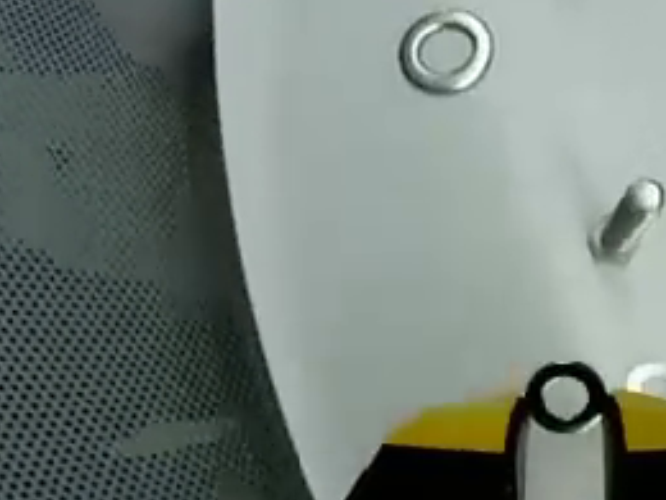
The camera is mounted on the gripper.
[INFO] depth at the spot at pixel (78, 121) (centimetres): 20.0
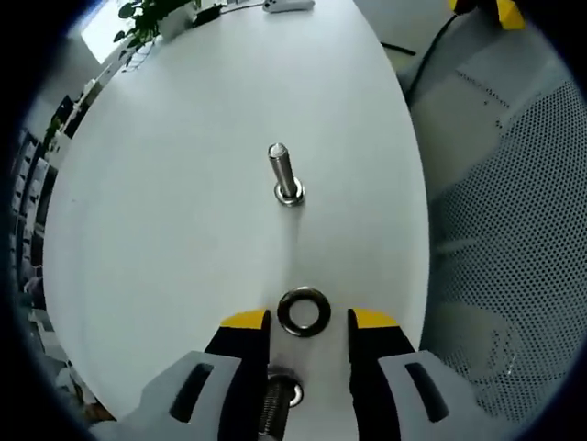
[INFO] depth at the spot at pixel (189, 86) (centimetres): 19.7
